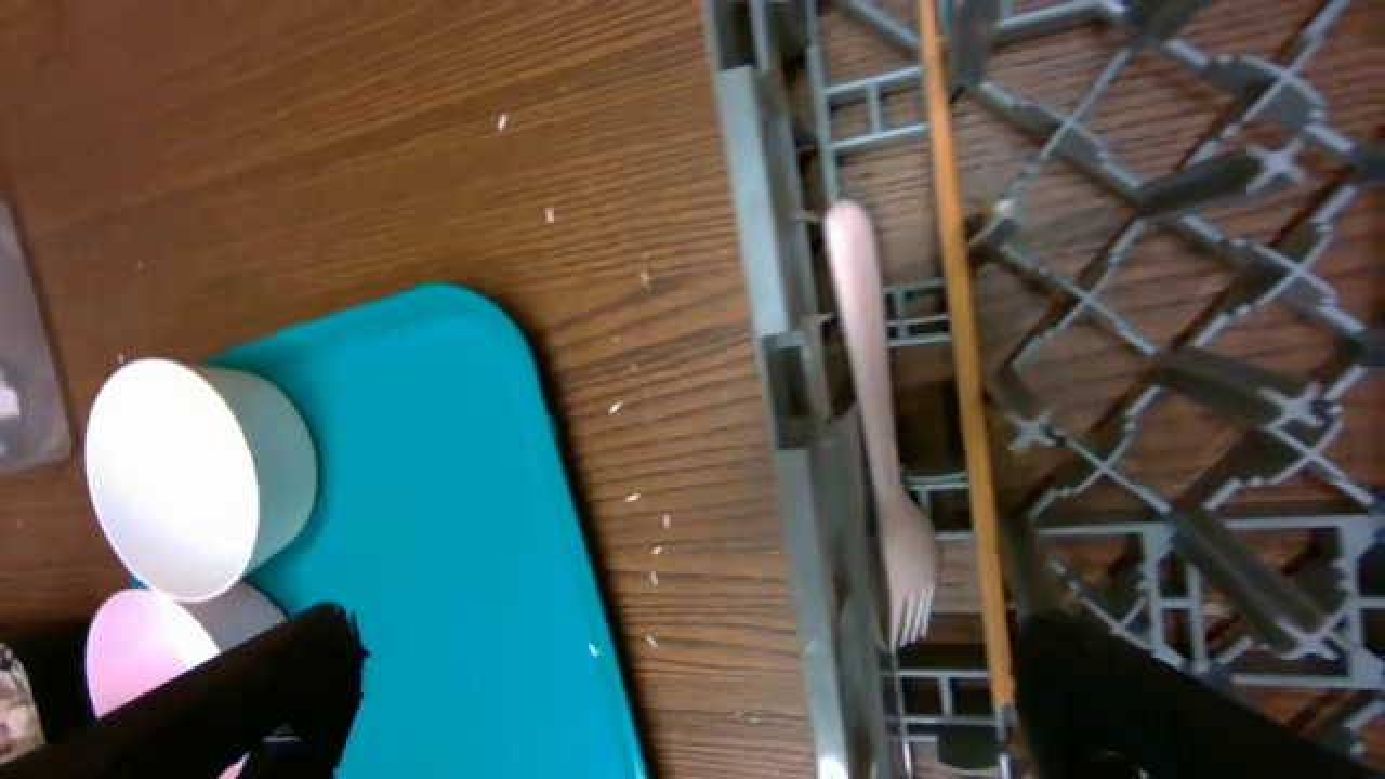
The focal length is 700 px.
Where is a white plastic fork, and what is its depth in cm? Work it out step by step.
Pixel: (879, 433)
Opposite edges: (848, 199), (920, 637)
Span in pixels = √((920 - 848)² + (637 - 199)²) = 444 px
True span ≈ 15.6 cm
Distance from the camera = focal length · true span / span in pixels = 700 · 15.6 / 444 = 24.6 cm
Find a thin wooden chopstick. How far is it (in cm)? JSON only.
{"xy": [966, 390], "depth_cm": 22.7}
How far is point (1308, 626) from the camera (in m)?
0.153
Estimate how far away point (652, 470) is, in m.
0.304
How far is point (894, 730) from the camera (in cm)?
26.2
